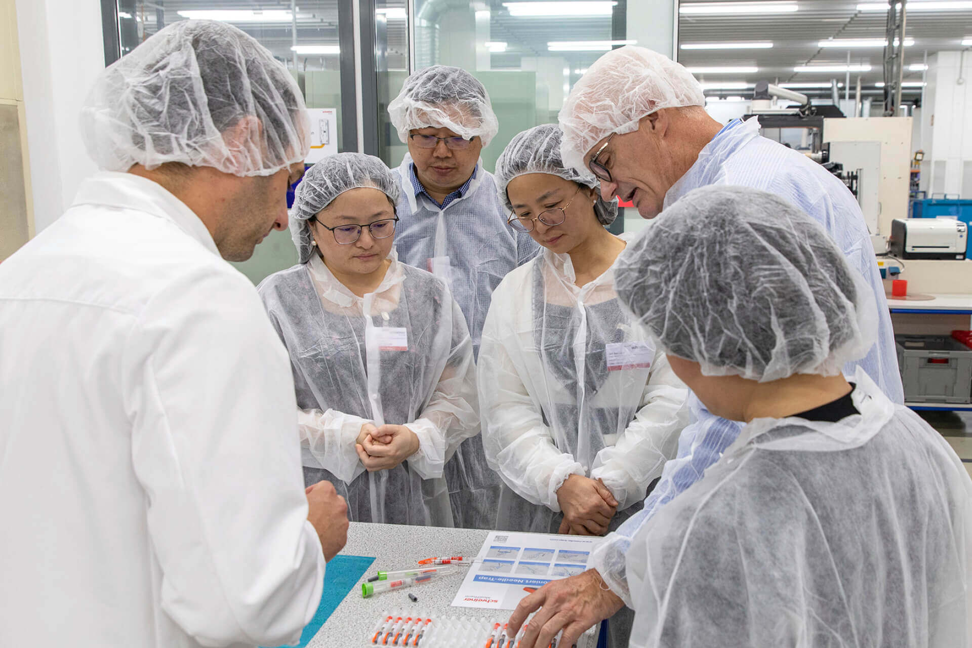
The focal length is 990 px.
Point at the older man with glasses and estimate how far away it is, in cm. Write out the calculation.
Pixel: (454, 232)
Edge pixels: (438, 65), (485, 527)
Apparent size = √((485 - 438)² + (527 - 65)²) = 464 px
Actual size ≈ 104.1 cm
Depth = focal length · actual size / apparent size = 990 · 104.1 / 464 = 222.1 cm
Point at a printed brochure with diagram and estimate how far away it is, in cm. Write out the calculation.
Pixel: (520, 566)
Edge pixels: (452, 601), (600, 537)
Apparent size = √((600 - 452)² + (601 - 537)²) = 161 px
Actual size ≈ 26.2 cm
Depth = focal length · actual size / apparent size = 990 · 26.2 / 161 = 161.1 cm
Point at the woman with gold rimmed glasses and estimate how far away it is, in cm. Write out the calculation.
Pixel: (568, 360)
Edge pixels: (544, 127), (588, 532)
Apparent size = √((588 - 544)² + (532 - 127)²) = 407 px
Actual size ≈ 76.2 cm
Depth = focal length · actual size / apparent size = 990 · 76.2 / 407 = 185.4 cm
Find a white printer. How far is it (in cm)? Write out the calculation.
Pixel: (928, 238)
Edge pixels: (888, 238), (967, 239)
Apparent size = √((967 - 888)² + (239 - 238)²) = 79 px
Actual size ≈ 32.7 cm
Depth = focal length · actual size / apparent size = 990 · 32.7 / 79 = 409.8 cm
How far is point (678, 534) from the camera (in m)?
1.150
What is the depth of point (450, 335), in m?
2.005
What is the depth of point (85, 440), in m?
1.108
